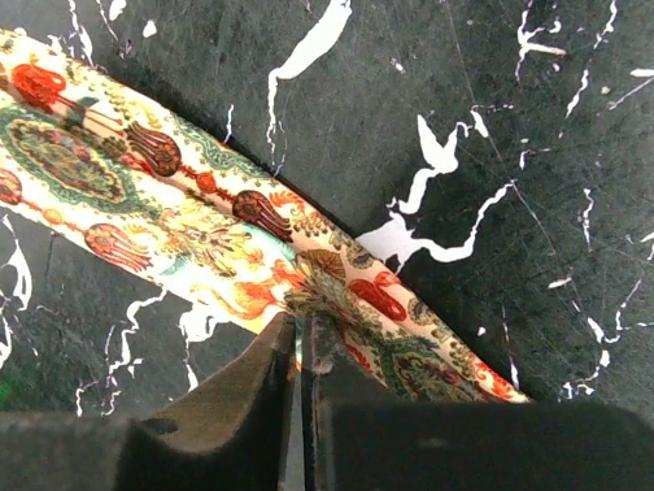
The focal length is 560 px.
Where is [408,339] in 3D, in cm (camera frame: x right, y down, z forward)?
(2.0, 2.3, 13.6)

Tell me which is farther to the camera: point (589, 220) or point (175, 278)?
point (175, 278)

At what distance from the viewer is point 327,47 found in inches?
4.96

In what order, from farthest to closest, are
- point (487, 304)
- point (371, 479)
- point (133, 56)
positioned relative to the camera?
point (133, 56) > point (487, 304) > point (371, 479)

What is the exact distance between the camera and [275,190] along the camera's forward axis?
0.141 meters

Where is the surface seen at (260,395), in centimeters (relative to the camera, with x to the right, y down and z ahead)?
(-1.1, 2.4, 8.8)

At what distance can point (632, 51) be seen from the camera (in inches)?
3.92

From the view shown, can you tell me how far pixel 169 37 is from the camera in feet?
0.475

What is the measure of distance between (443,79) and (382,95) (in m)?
0.014

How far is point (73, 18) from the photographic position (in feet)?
0.518

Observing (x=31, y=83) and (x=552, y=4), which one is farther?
(x=31, y=83)

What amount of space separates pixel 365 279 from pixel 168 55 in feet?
0.254

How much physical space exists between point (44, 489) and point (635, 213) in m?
0.110

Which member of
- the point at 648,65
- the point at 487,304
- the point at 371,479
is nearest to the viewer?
the point at 371,479

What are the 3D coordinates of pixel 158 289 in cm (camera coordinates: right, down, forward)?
(-5.4, 1.4, 18.1)

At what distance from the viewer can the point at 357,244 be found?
5.47 inches

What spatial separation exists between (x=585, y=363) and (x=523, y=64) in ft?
0.215

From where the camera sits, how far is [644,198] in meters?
0.107

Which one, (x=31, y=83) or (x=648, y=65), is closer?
(x=648, y=65)

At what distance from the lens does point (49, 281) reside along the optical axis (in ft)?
0.683

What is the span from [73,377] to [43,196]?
0.103 m

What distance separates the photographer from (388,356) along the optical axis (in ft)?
0.458

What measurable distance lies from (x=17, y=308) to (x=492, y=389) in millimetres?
190
